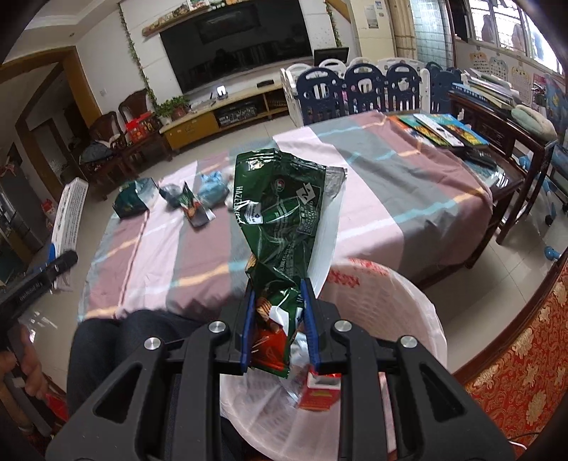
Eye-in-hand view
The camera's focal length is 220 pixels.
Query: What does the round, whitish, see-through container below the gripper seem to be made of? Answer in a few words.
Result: translucent plastic
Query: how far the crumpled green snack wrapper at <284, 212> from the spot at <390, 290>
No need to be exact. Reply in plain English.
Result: From the crumpled green snack wrapper at <284, 212> to the spot at <390, 290> it is 23 centimeters.
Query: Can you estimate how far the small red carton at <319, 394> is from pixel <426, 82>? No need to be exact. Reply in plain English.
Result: Straight-line distance, pixel <426, 82> to the small red carton at <319, 394>: 220 centimeters.
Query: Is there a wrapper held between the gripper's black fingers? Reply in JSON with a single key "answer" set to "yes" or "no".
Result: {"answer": "yes"}
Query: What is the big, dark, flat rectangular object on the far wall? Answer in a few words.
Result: a television
